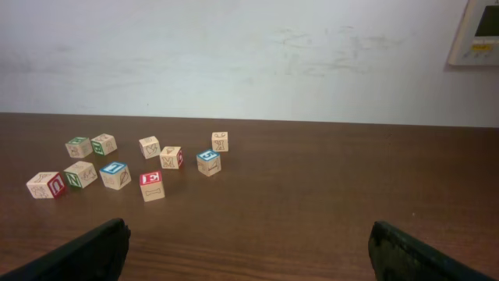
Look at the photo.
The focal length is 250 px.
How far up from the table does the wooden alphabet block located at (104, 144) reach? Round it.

1 in.

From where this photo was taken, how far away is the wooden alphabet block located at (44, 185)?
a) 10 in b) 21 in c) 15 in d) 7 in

c) 15 in

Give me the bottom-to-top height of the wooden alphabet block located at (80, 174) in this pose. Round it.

1 in.

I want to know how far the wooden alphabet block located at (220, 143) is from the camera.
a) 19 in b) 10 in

a) 19 in

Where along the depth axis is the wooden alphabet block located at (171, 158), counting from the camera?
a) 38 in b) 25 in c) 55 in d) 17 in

d) 17 in

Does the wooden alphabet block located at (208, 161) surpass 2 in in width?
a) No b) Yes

a) No

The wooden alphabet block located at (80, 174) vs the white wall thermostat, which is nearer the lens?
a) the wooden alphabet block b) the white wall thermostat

a) the wooden alphabet block

